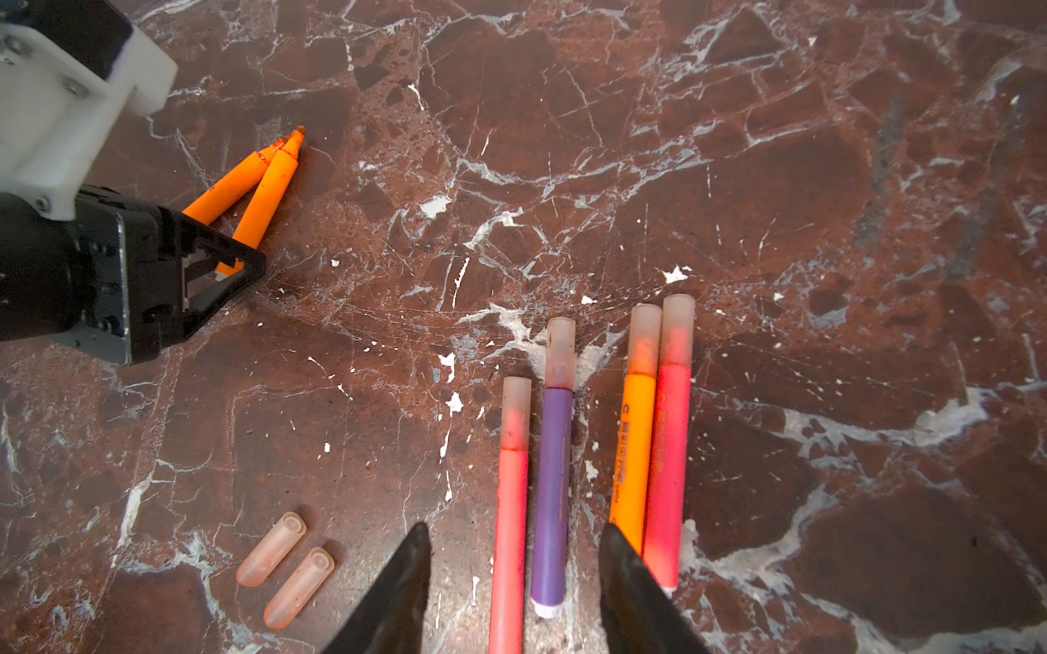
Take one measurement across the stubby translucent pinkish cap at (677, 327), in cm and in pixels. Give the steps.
Real size ~ 3.5 cm
Edge pixels: (675, 364), (680, 294)
Apparent size = sqrt((680 - 675)**2 + (364 - 294)**2) = 70 px
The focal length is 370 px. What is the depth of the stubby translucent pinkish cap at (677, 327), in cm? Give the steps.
Distance = focal length * real size / apparent size = 370 * 3.5 / 70 = 18.5 cm
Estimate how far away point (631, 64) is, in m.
0.246
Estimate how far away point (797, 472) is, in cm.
17.4
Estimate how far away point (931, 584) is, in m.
0.156
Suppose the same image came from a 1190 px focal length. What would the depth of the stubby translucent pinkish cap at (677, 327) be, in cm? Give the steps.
Distance = focal length * real size / apparent size = 1190 * 3.5 / 70 = 59.5 cm
